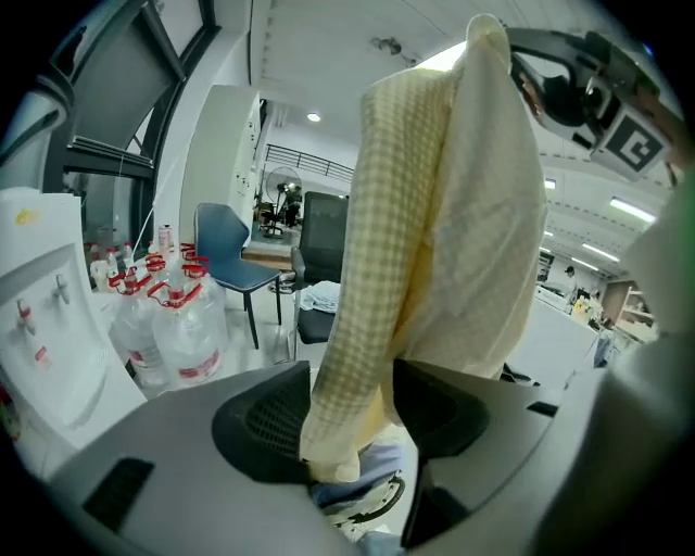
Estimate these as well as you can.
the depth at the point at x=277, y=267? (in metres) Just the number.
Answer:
2.080
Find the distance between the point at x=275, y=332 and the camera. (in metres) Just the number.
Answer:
1.075
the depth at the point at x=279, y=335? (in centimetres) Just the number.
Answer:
106.7
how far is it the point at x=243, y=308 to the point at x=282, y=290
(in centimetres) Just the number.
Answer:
47.7
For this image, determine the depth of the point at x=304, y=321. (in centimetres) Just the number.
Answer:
60.3
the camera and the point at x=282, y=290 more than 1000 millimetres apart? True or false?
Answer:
True.
